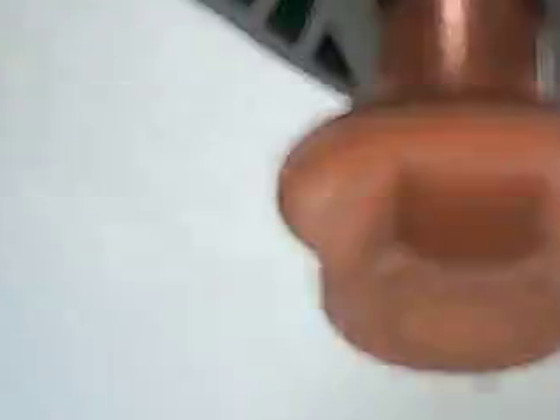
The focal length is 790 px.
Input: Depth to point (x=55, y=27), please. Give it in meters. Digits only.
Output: 0.162
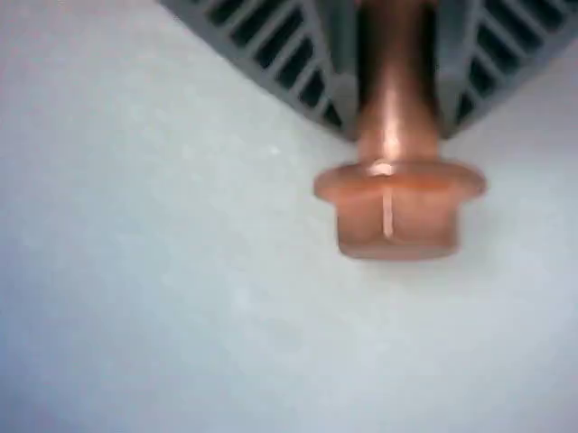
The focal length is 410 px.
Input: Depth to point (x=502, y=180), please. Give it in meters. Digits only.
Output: 0.139
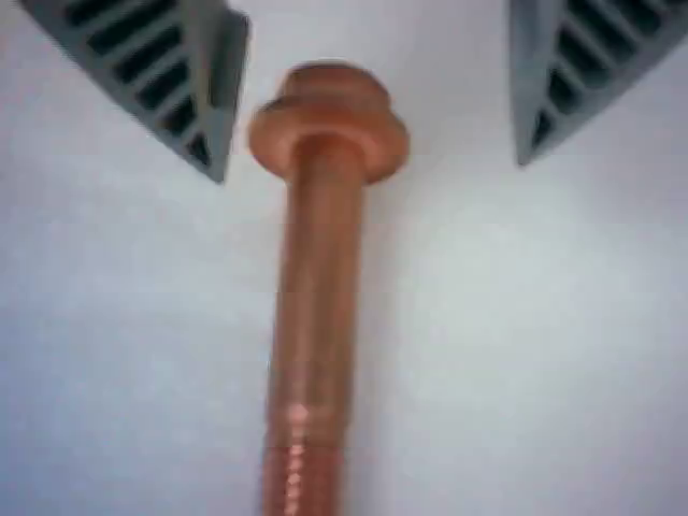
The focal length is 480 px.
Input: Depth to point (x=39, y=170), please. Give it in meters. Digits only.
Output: 0.178
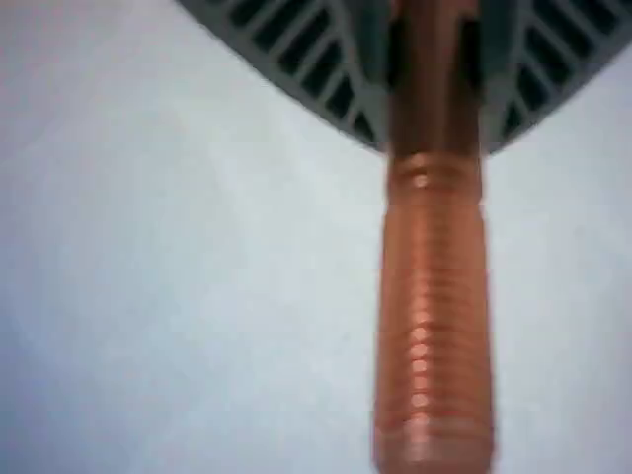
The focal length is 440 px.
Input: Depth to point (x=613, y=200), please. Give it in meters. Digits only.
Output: 0.239
